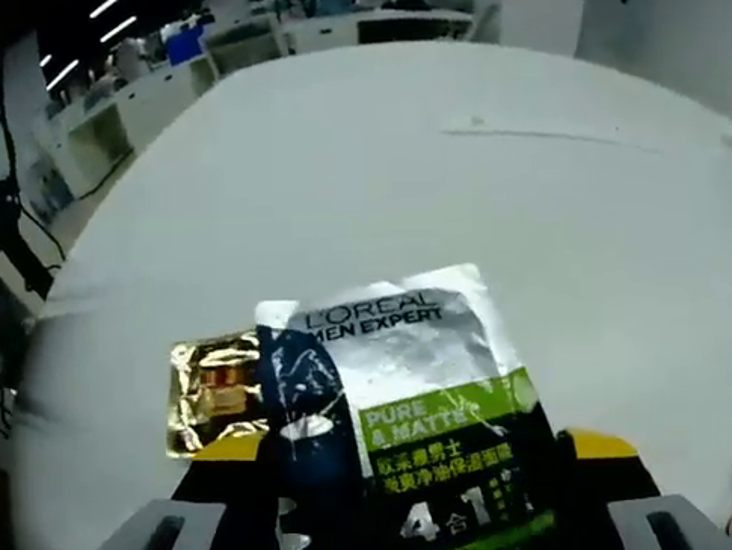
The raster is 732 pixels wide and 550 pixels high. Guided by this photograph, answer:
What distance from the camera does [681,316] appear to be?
0.125 metres

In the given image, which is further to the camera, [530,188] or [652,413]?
[530,188]

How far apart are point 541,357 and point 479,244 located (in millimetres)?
79

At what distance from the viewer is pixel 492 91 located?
1.205 ft

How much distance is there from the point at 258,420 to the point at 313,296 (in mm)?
72

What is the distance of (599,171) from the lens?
0.745 feet

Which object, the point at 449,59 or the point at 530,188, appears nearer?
the point at 530,188

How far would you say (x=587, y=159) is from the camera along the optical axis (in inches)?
9.49

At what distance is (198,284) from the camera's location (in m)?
0.192

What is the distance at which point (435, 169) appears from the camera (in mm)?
239

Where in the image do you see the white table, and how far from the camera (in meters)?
(559, 216), 0.192 meters

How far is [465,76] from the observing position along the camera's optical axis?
42.4 centimetres

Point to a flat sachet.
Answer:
[409, 435]

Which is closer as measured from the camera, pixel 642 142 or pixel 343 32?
pixel 642 142

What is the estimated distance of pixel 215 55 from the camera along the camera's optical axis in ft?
4.198

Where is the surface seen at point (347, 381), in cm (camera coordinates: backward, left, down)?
(-12.3, 0.8, 4.2)

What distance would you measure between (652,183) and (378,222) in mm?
280

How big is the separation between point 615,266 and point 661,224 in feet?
0.307

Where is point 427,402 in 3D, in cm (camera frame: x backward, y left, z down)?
(-11.1, -2.2, 4.8)
